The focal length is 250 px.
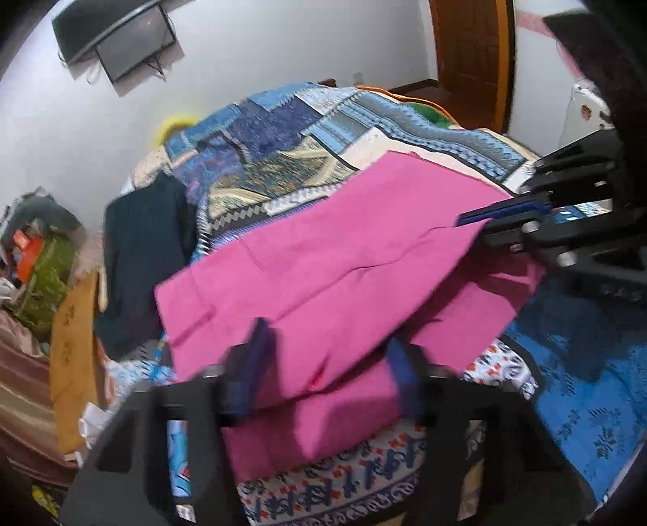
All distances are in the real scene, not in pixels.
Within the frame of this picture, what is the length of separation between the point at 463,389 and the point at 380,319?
53 millimetres

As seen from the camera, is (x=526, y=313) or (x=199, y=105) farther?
(x=199, y=105)

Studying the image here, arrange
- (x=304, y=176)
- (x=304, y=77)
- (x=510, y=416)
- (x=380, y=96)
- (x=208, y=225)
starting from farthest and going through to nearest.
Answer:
1. (x=304, y=77)
2. (x=380, y=96)
3. (x=304, y=176)
4. (x=208, y=225)
5. (x=510, y=416)

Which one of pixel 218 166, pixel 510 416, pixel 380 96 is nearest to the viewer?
pixel 510 416

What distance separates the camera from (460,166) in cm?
26.9

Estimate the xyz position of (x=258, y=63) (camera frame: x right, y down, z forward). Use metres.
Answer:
(-0.392, -1.157, 1.081)

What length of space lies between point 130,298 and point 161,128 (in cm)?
127.6

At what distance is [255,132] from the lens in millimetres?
555

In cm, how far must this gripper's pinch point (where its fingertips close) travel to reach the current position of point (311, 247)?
6.7

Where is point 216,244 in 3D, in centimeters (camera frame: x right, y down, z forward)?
(-13.8, -2.1, 29.8)

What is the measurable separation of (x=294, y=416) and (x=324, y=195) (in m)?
0.296

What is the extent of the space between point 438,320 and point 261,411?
0.340 feet

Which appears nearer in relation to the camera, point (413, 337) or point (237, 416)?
point (237, 416)

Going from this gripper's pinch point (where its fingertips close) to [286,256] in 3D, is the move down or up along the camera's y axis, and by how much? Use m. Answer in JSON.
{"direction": "up", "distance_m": 0.038}

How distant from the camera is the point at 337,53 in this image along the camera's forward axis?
1.256 meters

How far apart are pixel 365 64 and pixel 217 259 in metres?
1.931

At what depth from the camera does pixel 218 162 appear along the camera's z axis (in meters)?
0.547

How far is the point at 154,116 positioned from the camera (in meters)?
0.962

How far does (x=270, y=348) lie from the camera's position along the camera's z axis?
0.362ft

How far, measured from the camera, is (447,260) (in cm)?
11.9

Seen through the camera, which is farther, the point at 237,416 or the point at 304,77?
the point at 304,77

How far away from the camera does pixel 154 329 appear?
294 millimetres

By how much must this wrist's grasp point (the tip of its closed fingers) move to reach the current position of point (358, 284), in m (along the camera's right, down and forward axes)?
(0.018, -0.022, 0.005)

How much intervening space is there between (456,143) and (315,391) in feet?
1.171

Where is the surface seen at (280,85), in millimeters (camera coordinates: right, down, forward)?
(-280, -1093, 1255)

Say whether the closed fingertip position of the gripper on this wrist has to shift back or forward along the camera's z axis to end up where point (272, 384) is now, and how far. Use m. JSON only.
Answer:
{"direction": "back", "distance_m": 0.028}

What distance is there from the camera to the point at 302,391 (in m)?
0.100
